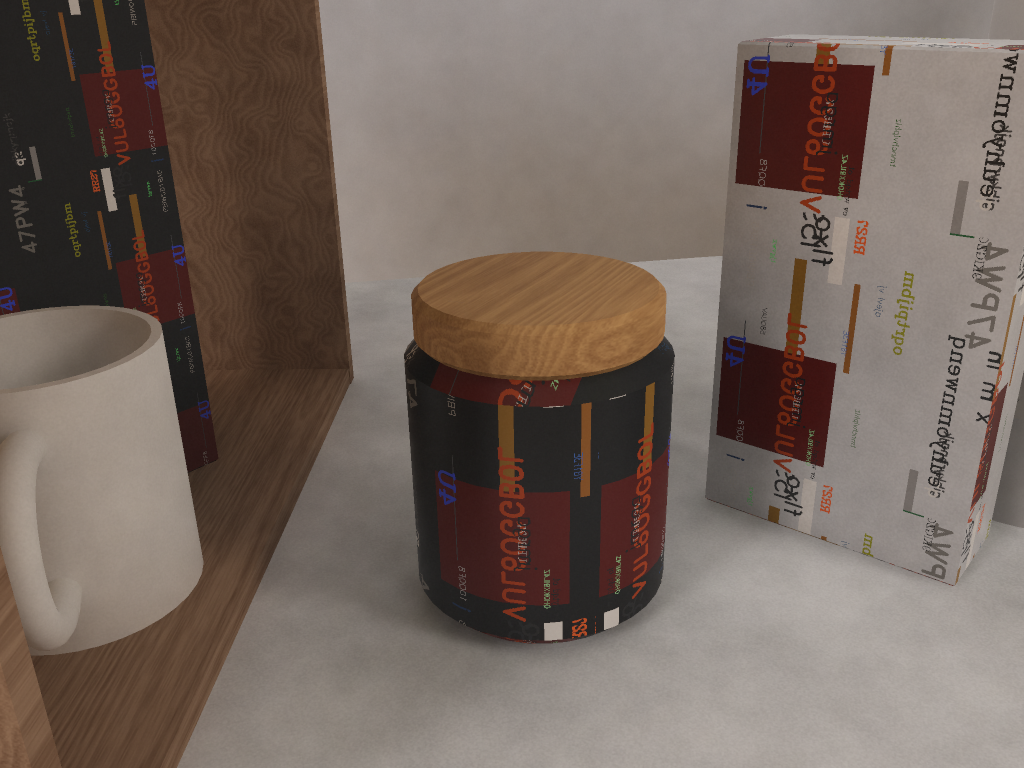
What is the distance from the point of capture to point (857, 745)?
0.24 meters

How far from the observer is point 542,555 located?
0.842 ft

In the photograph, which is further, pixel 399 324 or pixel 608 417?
pixel 399 324

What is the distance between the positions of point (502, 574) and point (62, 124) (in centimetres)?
19.2

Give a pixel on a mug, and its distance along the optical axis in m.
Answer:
[91, 477], 0.250 m

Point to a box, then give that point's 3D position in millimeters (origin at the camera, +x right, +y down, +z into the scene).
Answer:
(872, 292), at (108, -27, 283)

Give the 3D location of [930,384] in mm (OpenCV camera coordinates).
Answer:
(125, 0, 281)

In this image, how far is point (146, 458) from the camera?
26.2 cm

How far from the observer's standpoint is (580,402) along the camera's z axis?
0.24 metres

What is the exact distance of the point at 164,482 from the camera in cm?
27.1

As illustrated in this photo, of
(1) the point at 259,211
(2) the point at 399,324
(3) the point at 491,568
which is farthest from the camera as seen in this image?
(2) the point at 399,324

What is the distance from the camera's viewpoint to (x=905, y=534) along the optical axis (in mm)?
302

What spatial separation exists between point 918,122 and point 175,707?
25.3cm

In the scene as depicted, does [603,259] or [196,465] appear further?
[196,465]

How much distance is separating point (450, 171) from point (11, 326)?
0.56 meters

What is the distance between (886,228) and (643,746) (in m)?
0.16

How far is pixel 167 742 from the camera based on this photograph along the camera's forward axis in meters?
0.23

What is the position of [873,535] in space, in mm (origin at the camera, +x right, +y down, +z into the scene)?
(118, 50, 309)

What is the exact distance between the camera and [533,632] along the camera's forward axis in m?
0.27
